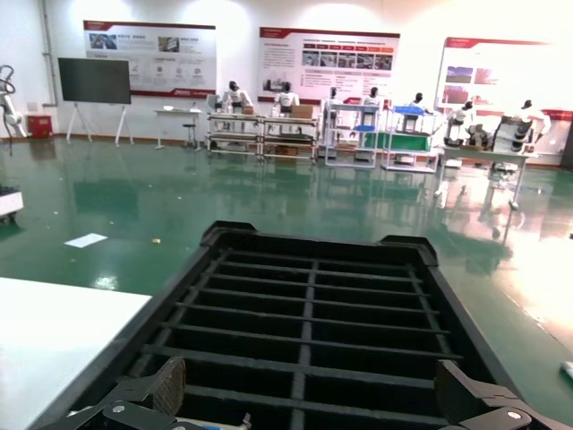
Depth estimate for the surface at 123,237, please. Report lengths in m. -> Maybe 2.74m.
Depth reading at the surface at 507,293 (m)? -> Estimated at 2.38m.
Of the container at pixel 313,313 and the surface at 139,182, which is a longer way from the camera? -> The surface at 139,182 is the farther one.
